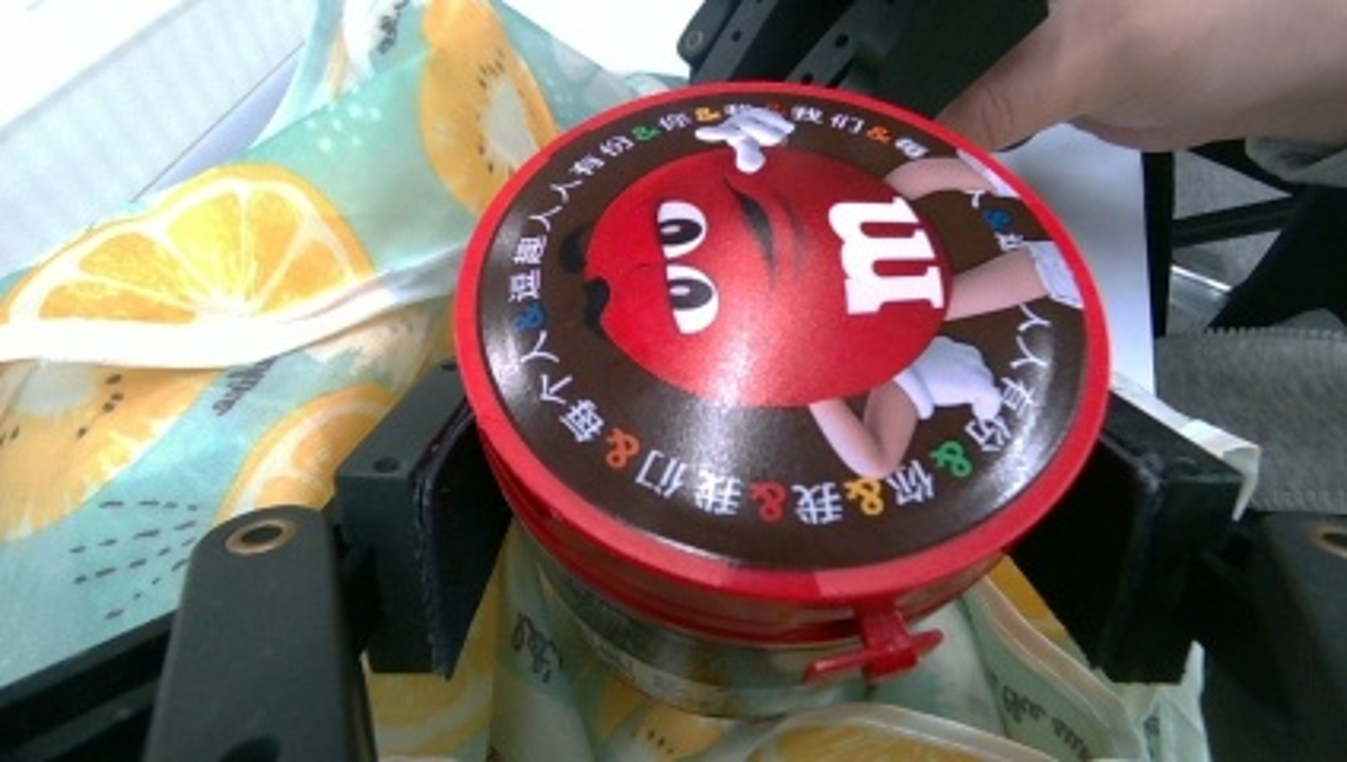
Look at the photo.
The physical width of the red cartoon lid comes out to 0.066 m.
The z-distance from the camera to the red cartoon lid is 0.068 m.
